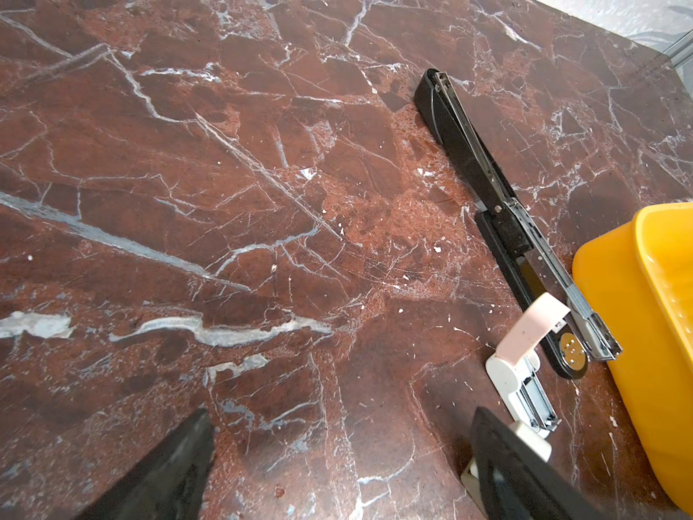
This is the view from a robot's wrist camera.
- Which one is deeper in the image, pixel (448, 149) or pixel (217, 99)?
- pixel (448, 149)
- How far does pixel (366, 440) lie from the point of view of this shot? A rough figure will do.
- 186 millimeters
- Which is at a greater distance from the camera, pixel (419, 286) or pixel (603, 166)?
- pixel (603, 166)
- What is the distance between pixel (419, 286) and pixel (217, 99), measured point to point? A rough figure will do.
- 212 millimeters
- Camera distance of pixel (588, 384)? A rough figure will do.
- 258 millimeters
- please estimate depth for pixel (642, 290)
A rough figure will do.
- 232 millimeters
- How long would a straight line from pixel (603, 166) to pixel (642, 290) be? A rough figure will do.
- 223 millimeters
